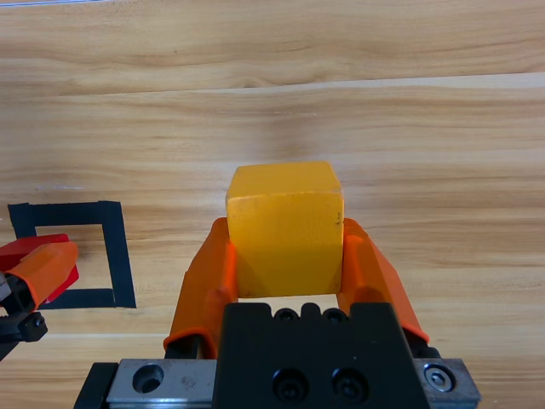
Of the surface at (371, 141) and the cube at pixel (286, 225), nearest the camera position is the cube at pixel (286, 225).
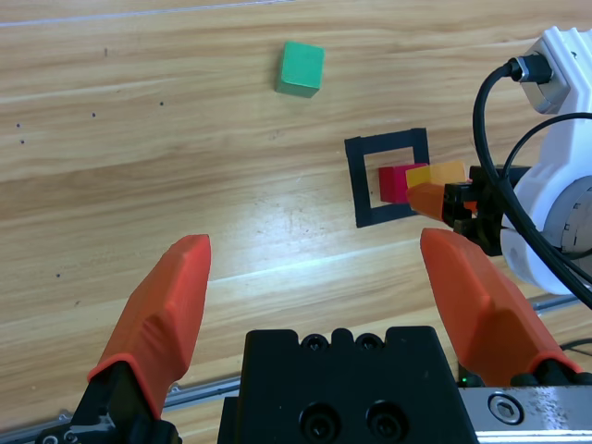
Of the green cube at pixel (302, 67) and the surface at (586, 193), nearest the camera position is the surface at (586, 193).
